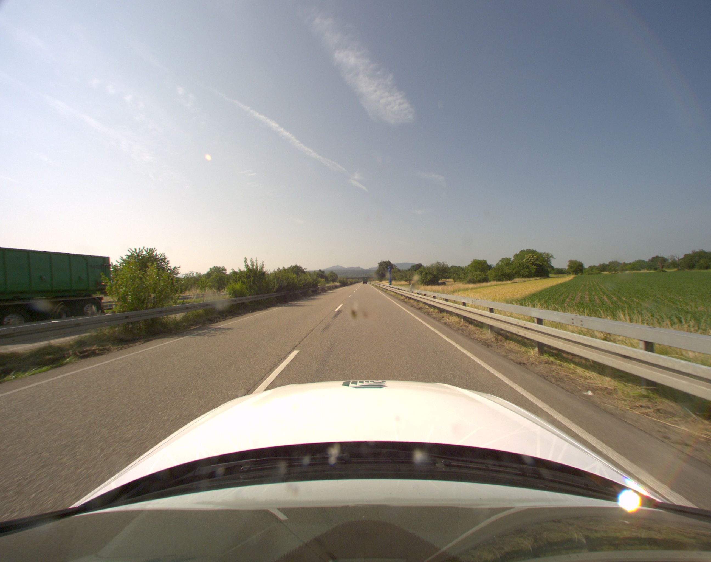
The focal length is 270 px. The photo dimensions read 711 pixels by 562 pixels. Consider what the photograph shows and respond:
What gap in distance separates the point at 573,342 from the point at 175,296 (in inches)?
460

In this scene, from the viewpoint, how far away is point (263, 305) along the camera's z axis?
18.1 m

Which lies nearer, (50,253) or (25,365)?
(25,365)

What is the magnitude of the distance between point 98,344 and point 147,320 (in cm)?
189

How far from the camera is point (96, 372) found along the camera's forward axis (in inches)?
182

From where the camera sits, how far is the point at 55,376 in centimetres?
451

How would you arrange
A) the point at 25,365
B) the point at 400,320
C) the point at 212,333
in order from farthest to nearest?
1. the point at 400,320
2. the point at 212,333
3. the point at 25,365

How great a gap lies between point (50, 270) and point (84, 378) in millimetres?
11584

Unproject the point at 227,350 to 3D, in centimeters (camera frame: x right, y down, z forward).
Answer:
(-297, 157, 595)

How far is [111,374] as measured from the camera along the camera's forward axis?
455 cm

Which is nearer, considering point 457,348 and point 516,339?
point 457,348

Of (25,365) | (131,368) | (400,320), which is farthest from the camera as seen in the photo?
(400,320)

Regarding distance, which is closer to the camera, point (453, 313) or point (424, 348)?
point (424, 348)

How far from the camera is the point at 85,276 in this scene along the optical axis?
42.8 ft

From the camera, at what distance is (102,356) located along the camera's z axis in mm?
5647

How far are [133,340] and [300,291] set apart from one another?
21028mm

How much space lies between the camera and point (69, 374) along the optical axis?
15.1ft

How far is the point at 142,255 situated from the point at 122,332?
57.9 meters

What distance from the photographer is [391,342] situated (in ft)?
21.5

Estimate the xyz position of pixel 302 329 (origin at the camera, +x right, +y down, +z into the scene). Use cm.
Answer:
(-186, 160, 856)

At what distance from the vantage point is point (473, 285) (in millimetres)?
57608

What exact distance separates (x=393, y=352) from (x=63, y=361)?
268 inches

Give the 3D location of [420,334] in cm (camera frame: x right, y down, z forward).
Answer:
(170, 154, 756)
